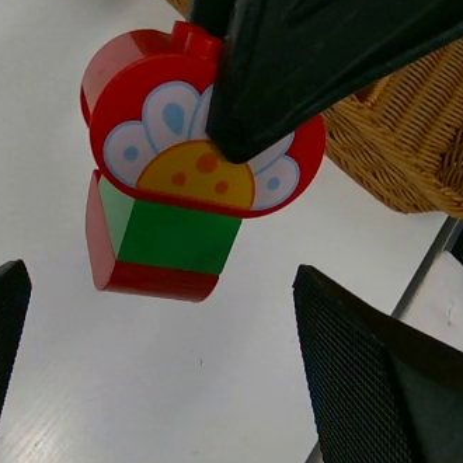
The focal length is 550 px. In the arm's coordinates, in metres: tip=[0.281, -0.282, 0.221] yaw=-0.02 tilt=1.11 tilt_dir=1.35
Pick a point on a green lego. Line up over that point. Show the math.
Green lego: at (159, 235)
Going straight down, the gripper lands at: (154, 276)
Gap right in the picture: about -0.001 m
Gap up in the picture: about 0.010 m
Picture right, in the arm's axes = (cos(yaw), sin(yaw)) = (cos(-0.02), sin(-0.02)) = (1.000, -0.020)
Picture up, in the arm's axes = (-sin(yaw), cos(yaw)) = (0.020, 1.000)
Move = gap right * picture right + gap up * picture up = -0.001 * (1.000, -0.020) + 0.010 * (0.020, 1.000) = (-0.001, 0.010) m
Target = tip + move = (0.281, -0.282) + (-0.001, 0.010) = (0.280, -0.272) m
Distance to move = sqrt((-0.001)^2 + 0.010^2) = 0.010 m
Already lined up (within 0.02 m)? 0.010 < 0.02, so yes
